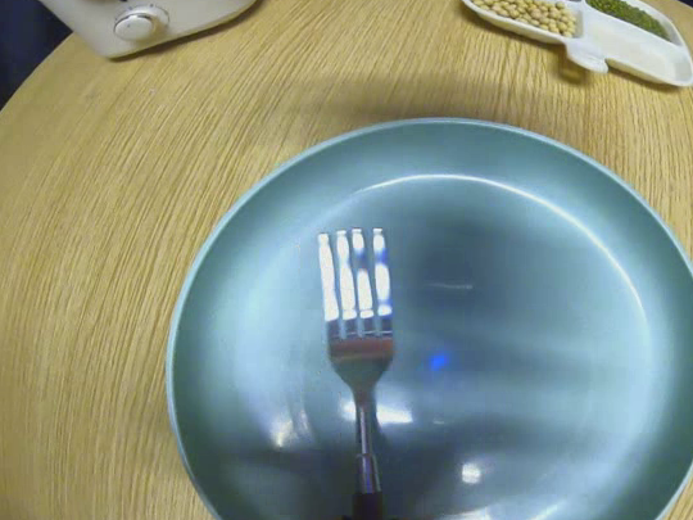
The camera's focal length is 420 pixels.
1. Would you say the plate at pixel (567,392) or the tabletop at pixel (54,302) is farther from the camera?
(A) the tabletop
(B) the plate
(A)
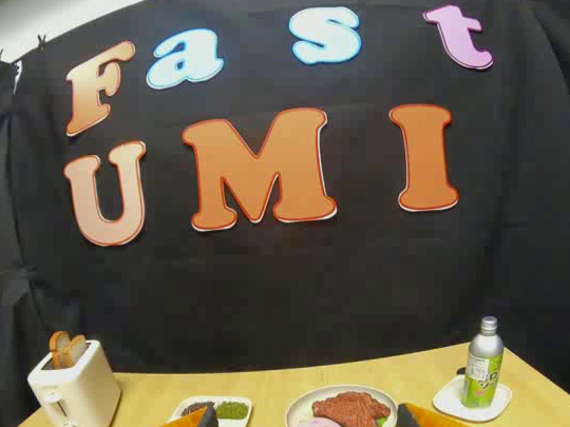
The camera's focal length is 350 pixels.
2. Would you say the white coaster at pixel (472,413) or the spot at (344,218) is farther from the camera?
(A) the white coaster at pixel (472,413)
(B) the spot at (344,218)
(B)
